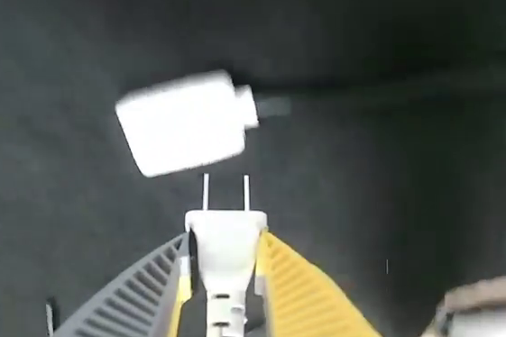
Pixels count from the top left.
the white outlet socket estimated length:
6 cm.
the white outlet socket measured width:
4 cm.
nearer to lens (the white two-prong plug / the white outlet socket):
The white two-prong plug.
